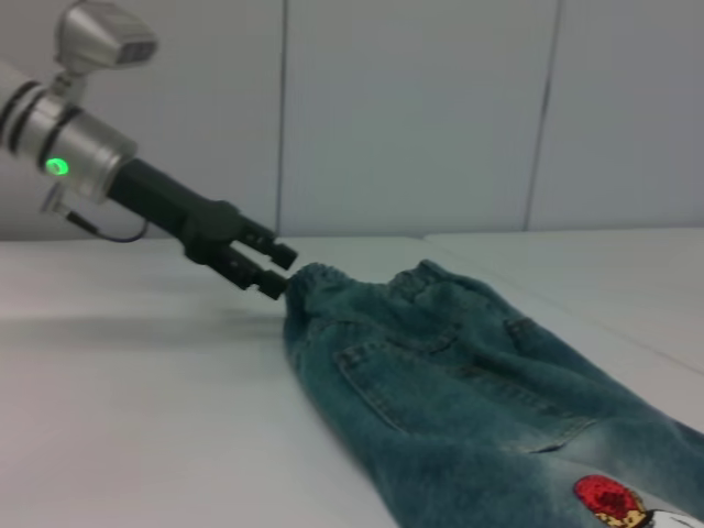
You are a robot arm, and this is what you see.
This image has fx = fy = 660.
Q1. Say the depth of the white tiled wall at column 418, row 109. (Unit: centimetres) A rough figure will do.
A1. 86 centimeters

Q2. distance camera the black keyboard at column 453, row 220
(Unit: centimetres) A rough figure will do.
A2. Can't see any black keyboard

